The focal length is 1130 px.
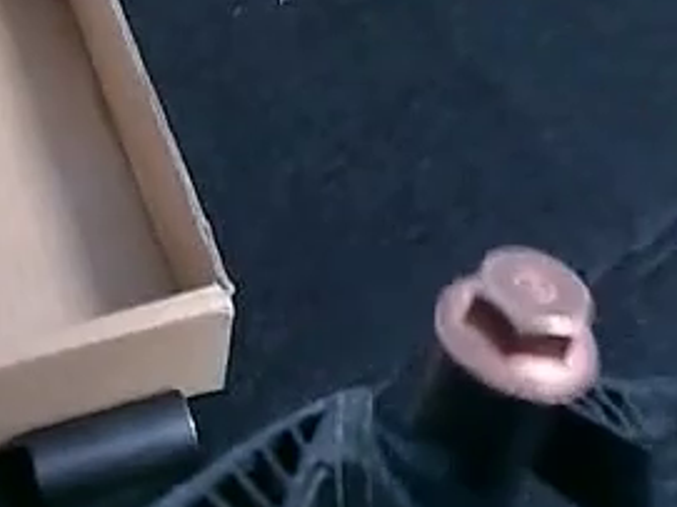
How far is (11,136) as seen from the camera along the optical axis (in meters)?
0.299

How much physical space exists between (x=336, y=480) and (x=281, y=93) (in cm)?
21.3

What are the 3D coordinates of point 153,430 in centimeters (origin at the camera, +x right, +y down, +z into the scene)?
(-4.1, 4.0, 25.8)

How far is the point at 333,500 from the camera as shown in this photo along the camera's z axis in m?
0.119

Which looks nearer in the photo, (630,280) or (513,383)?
(513,383)

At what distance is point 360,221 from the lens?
30.2 centimetres

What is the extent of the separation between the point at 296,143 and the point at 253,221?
2.8 cm

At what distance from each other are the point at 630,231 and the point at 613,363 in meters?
0.045

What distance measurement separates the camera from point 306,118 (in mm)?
318

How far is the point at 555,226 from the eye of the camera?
307 mm

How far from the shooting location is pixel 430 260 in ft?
0.973

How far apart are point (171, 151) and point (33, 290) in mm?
47

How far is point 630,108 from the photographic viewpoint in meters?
0.333

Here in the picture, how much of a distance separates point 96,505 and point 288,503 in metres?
0.160

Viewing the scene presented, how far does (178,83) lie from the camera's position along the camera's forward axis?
12.53 inches

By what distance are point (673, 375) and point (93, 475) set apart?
0.144 metres

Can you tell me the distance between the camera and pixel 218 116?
0.314m

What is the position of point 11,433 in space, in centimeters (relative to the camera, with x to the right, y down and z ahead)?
(-7.0, 3.9, 25.6)

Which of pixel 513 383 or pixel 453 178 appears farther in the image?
pixel 453 178

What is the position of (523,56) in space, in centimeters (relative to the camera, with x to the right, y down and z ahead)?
(5.6, -6.0, 33.9)
